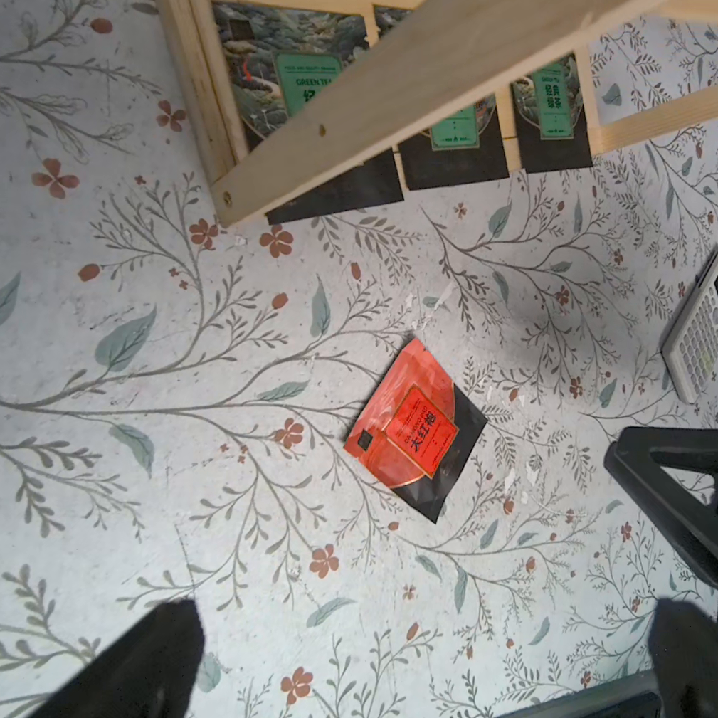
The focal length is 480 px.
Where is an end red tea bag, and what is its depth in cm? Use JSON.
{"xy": [413, 438], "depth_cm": 30.3}
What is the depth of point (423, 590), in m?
0.32
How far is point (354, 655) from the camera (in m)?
0.29
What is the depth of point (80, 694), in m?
0.07
